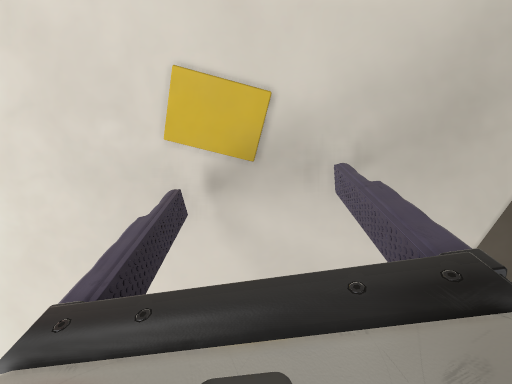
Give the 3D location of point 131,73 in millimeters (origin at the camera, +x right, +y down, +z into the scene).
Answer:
(-98, -93, 205)

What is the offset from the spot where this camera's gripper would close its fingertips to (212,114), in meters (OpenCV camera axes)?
(-0.037, -0.063, 0.006)

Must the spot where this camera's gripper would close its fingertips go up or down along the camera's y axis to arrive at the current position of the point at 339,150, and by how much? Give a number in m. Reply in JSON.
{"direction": "up", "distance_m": 0.035}

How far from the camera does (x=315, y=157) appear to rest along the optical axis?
9.07 inches

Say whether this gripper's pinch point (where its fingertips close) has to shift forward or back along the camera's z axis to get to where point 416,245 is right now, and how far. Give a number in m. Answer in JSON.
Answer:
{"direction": "back", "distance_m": 0.111}

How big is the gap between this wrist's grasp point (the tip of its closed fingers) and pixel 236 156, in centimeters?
4.0

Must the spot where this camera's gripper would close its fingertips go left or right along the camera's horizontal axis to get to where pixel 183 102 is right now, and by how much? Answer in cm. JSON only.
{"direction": "left", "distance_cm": 6.0}

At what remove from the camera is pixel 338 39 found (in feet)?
0.643

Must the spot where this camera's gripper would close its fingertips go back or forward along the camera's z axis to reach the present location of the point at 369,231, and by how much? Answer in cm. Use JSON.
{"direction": "back", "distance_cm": 6.4}

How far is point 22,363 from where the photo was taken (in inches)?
2.53

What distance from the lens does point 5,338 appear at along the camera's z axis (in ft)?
1.042

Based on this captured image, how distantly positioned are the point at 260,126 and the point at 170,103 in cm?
7.5

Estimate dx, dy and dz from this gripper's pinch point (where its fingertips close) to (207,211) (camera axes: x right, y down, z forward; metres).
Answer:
(-0.048, 0.020, 0.043)

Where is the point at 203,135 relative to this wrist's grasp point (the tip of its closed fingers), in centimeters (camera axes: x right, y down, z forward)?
(-4.6, -4.7, 1.2)

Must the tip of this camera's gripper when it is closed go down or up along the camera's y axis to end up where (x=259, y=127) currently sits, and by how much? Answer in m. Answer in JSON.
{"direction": "up", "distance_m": 0.053}

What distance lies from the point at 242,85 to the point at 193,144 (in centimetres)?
6.4

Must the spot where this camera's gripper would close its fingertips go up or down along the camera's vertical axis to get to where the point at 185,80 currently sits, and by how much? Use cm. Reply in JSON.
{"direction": "up", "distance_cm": 8.6}

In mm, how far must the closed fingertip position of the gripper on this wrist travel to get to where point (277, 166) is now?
38

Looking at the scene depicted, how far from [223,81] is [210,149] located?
0.183 ft

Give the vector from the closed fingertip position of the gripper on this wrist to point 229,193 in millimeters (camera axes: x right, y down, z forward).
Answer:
(-27, 2, 36)
